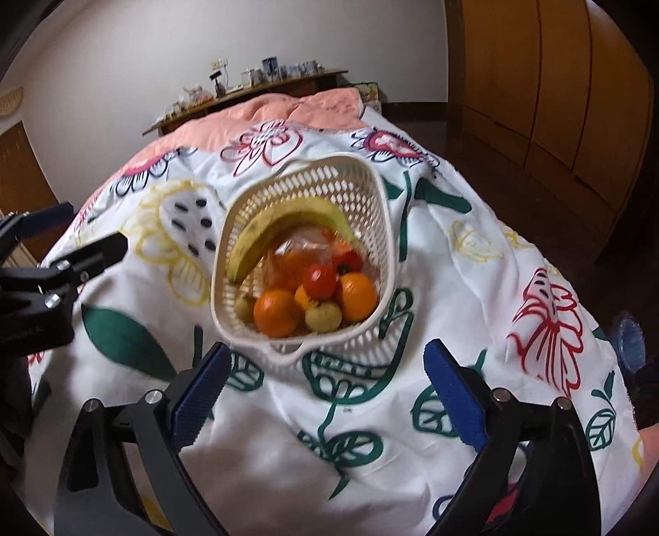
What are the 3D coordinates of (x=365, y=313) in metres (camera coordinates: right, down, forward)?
(0.031, 0.033, 0.200)

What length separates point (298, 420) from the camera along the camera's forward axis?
16.9 cm

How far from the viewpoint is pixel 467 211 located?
0.34 m

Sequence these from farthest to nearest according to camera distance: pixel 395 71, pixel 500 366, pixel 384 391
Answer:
1. pixel 395 71
2. pixel 384 391
3. pixel 500 366

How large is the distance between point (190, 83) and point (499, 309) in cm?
299.0

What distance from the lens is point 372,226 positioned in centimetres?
24.6

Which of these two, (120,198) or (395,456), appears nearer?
(395,456)

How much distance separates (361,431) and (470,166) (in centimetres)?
190.4

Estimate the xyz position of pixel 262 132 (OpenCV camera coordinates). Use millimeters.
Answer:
(-132, -283, 450)

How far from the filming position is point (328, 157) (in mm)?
214

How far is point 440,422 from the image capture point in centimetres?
13.0

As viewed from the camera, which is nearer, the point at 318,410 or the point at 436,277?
the point at 318,410

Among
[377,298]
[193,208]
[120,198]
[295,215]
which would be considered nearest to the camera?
[377,298]

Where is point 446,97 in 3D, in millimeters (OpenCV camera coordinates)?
(1531, -2224, 2419)

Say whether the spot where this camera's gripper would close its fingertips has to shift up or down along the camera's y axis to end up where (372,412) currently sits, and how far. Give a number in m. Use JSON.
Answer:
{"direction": "down", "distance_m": 0.055}

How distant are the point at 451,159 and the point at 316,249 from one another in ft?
6.25

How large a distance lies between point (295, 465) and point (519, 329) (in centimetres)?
17.3

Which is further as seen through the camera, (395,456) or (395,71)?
(395,71)

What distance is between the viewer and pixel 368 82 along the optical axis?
2.21m

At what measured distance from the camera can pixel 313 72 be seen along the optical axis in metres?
1.94

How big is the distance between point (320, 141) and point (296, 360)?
36.1 centimetres

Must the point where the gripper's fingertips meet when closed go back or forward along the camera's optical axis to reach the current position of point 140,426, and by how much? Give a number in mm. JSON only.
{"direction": "back", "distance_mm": 82}

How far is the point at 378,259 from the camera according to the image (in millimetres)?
222

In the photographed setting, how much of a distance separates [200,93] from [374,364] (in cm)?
281.8

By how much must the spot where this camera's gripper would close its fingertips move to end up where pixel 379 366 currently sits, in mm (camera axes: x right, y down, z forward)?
(39, 36, 52)

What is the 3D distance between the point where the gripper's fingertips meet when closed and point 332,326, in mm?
64

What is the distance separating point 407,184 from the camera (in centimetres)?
30.2
